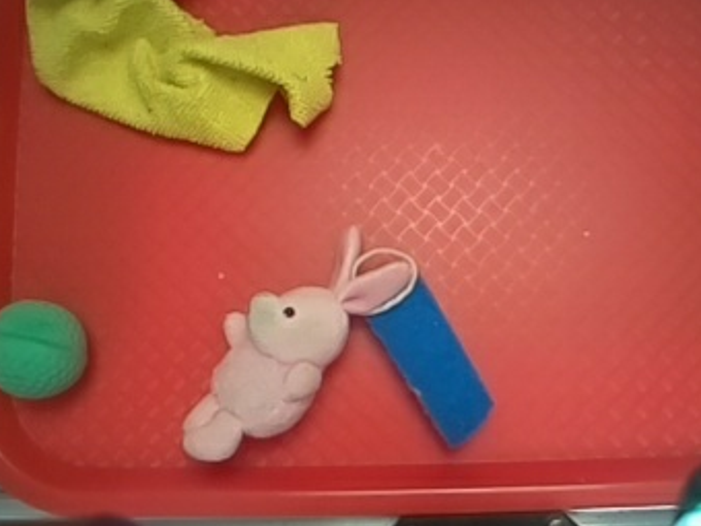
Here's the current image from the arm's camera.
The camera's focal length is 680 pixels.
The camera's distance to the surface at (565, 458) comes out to 27.0 cm.
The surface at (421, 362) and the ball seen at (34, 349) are 14.7 cm apart.
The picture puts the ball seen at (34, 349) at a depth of 26.4 cm.
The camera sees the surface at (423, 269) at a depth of 28.9 cm.
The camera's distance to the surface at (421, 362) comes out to 26.7 cm.
